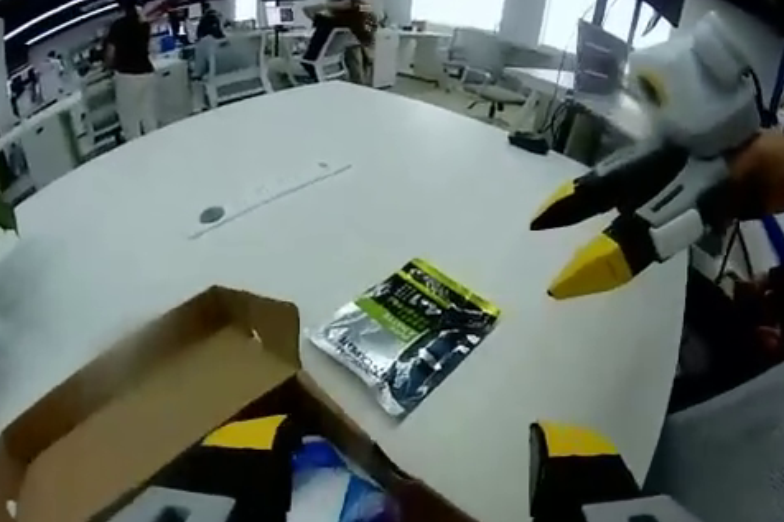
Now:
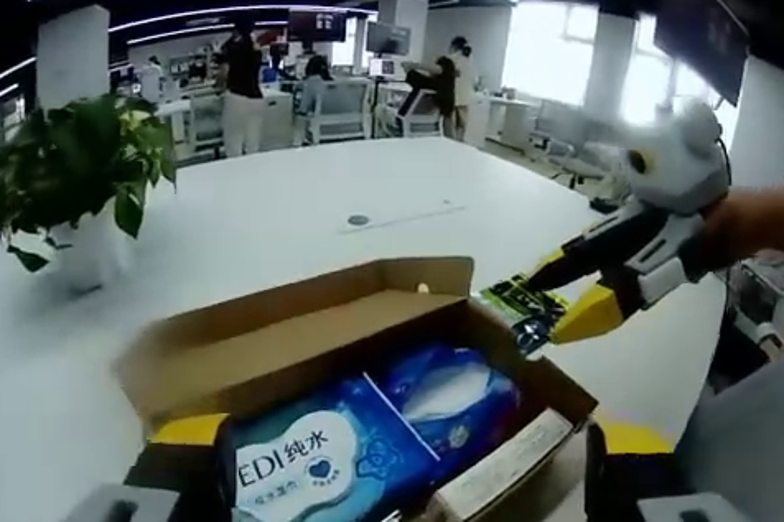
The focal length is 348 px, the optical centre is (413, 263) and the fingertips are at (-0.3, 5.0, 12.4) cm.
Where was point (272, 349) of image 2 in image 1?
[107, 456]
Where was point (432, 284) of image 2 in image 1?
[261, 333]
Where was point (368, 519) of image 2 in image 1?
out of view
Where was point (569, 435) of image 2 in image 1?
out of view
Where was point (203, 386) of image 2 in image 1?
[54, 519]
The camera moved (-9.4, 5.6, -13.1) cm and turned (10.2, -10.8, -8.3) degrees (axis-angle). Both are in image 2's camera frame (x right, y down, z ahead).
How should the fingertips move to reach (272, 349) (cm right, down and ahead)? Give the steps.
In image 1: (107, 456)
Lens distortion: too large to triangulate
Depth by eye ≈ 27.4 cm
Right of the camera ≈ -12.0 cm
Down from the camera ≈ 7.4 cm
From the fingertips = (right, down, depth) − fingertips = (-12.0, 7.4, 27.4) − (-0.3, 5.0, 12.4) = (-11.7, 2.4, 15.0) cm
Would the fingertips close on that exact spot? no
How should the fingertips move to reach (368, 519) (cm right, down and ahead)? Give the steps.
In image 1: out of view, so can't triangulate
Depth by eye ≈ 18.3 cm
Right of the camera ≈ -3.0 cm
Down from the camera ≈ 16.9 cm
From the fingertips = (right, down, depth) − fingertips = (-3.0, 16.9, 18.3) − (-0.3, 5.0, 12.4) = (-2.7, 11.9, 5.9) cm
Would the fingertips close on that exact spot? no
